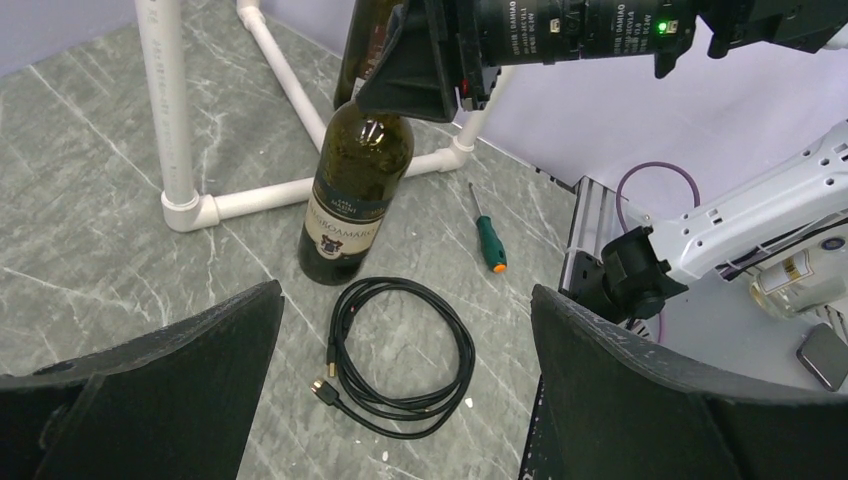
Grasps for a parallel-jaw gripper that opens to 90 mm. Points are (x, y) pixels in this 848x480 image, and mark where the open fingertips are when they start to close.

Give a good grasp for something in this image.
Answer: [[462, 230], [513, 263]]

